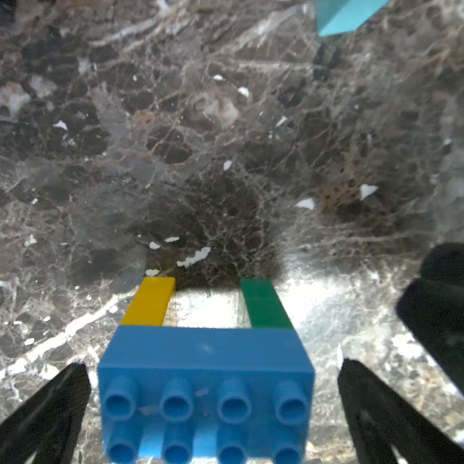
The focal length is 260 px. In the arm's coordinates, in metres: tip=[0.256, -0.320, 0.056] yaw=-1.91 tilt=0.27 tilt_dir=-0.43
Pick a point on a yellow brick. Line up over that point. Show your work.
Yellow brick: at (147, 301)
Spot straight below the gripper: (210, 372)
Error right in the image ≈ -0.026 m
Error up in the image ≈ 0.019 m
Image right, in the arm's axes = (cos(yaw), sin(yaw)) = (cos(-1.91), sin(-1.91)) = (-0.333, -0.943)
Image up, in the arm's axes = (-sin(yaw), cos(yaw)) = (0.943, -0.333)
Move = error right × image right + error up × image up = -0.026 × (-0.333, -0.943) + 0.019 × (0.943, -0.333) = (0.027, 0.018) m
New position = tip + move = (0.256, -0.320) + (0.027, 0.018) = (0.283, -0.302) m
Distance to move = √(0.027² + 0.018²) = 0.032 m
Lined up before moving (within 0.02 m)? 0.032 ≥ 0.02, so no
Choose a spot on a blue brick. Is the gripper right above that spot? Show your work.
Blue brick: at (207, 353)
Spot straight below the gripper: (210, 372)
Error right in the image ≈ -0.002 m
Error up in the image ≈ 0.017 m
Image right, in the arm's axes = (cos(yaw), sin(yaw)) = (cos(-1.91), sin(-1.91)) = (-0.333, -0.943)
Image up, in the arm's axes = (-sin(yaw), cos(yaw)) = (0.943, -0.333)
Move = error right × image right + error up × image up = -0.002 × (-0.333, -0.943) + 0.017 × (0.943, -0.333) = (0.017, -0.004) m
New position = tip + move = (0.256, -0.320) + (0.017, -0.004) = (0.273, -0.324) m
Distance to move = √(0.017² + (-0.004)²) = 0.017 m
Lined up (within 0.02 m)? 0.017 < 0.02, so yes
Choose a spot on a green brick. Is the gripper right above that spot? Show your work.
Green brick: at (266, 306)
Spot straight below the gripper: (210, 372)
Error right in the image ≈ 0.024 m
Error up in the image ≈ 0.017 m
Image right, in the arm's axes = (cos(yaw), sin(yaw)) = (cos(-1.91), sin(-1.91)) = (-0.333, -0.943)
Image up, in the arm's axes = (-sin(yaw), cos(yaw)) = (0.943, -0.333)
Move = error right × image right + error up × image up = 0.024 × (-0.333, -0.943) + 0.017 × (0.943, -0.333) = (0.008, -0.028) m
New position = tip + move = (0.256, -0.320) + (0.008, -0.028) = (0.264, -0.348) m
Distance to move = √(0.008² + (-0.028)²) = 0.029 m
Lined up (within 0.02 m)? 0.029 ≥ 0.02, so no
